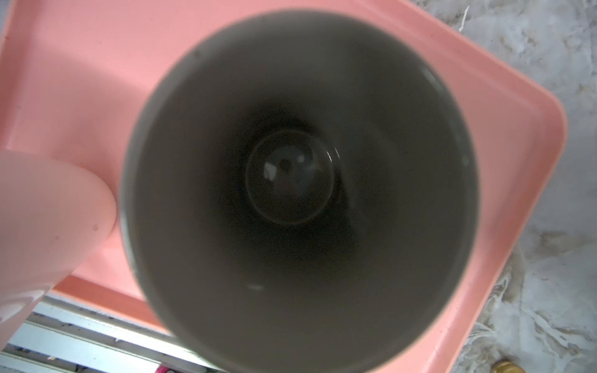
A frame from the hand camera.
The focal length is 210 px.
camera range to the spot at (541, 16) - 16.5cm.
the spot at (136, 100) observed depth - 14.7cm.
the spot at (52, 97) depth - 14.2cm.
